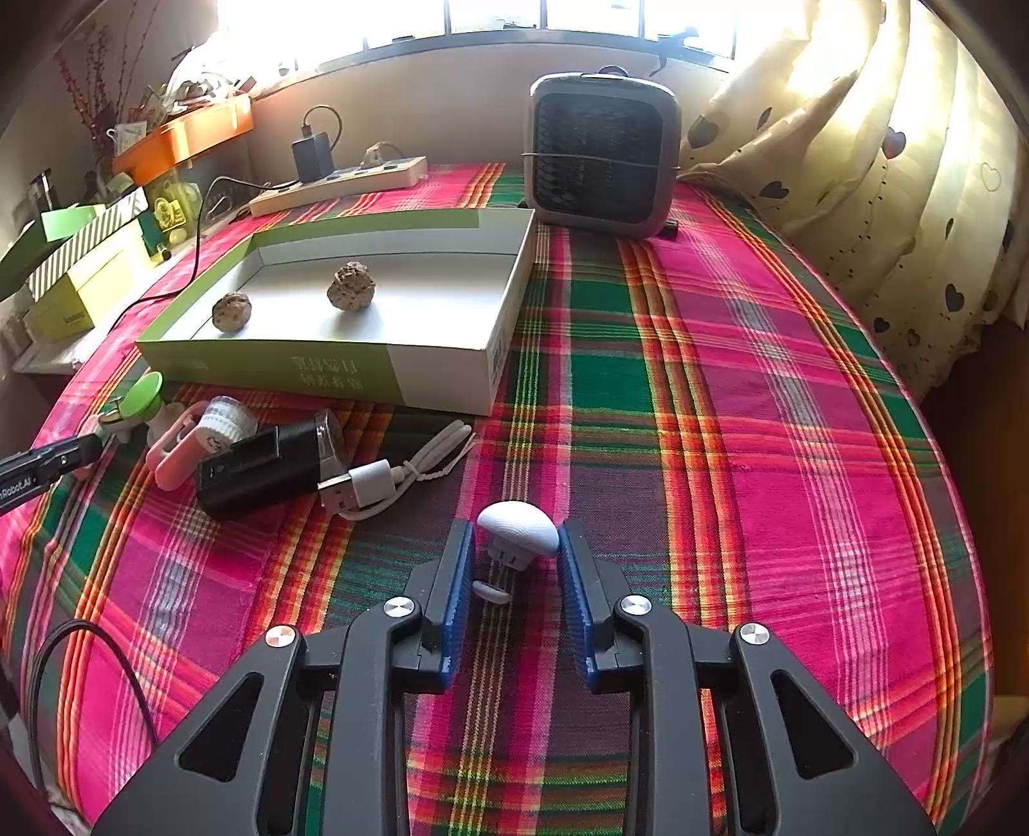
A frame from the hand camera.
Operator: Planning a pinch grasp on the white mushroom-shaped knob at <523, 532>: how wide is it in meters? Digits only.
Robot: 0.019
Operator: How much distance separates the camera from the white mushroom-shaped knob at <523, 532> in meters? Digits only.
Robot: 0.110
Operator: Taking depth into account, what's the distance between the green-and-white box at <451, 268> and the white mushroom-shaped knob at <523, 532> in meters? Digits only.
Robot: 0.192
